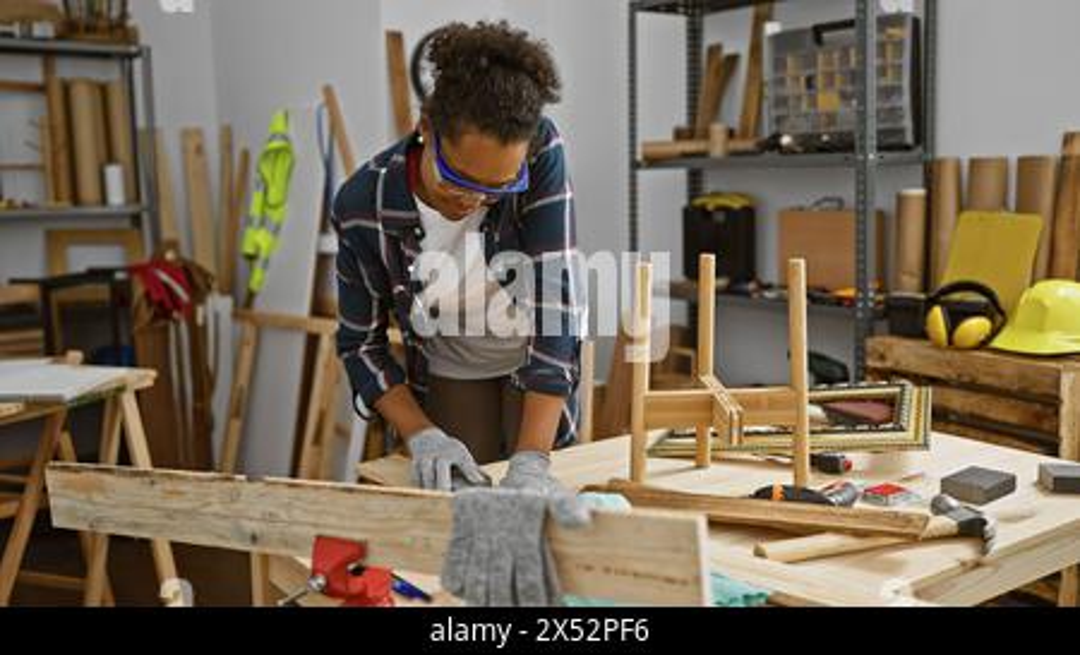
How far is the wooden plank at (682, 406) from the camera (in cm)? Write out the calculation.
Edges: (644, 410), (712, 407)
Physical size ≈ 9.7 cm
Size in pixels = √((712 - 644)² + (410 - 407)²) = 68 px
Focal length ≈ 1060 px
Distance = focal length · physical size / size in pixels = 1060 · 9.7 / 68 = 151.2 cm
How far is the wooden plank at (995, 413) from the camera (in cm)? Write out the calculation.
Edges: (931, 397), (1059, 422)
Physical size ≈ 30.3 cm
Size in pixels = √((1059 - 931)² + (422 - 397)²) = 130 px
Distance = focal length · physical size / size in pixels = 1060 · 30.3 / 130 = 247.1 cm
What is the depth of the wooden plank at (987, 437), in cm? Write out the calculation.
Edges: (931, 423), (1057, 450)
Physical size ≈ 31.0 cm
Size in pixels = √((1057 - 931)² + (450 - 423)²) = 129 px
Distance = focal length · physical size / size in pixels = 1060 · 31.0 / 129 = 254.7 cm
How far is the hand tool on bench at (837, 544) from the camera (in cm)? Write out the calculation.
Edges: (754, 547), (994, 536)
Physical size ≈ 28.3 cm
Size in pixels = √((994 - 754)² + (547 - 536)²) = 240 px
Distance = focal length · physical size / size in pixels = 1060 · 28.3 / 240 = 125.0 cm
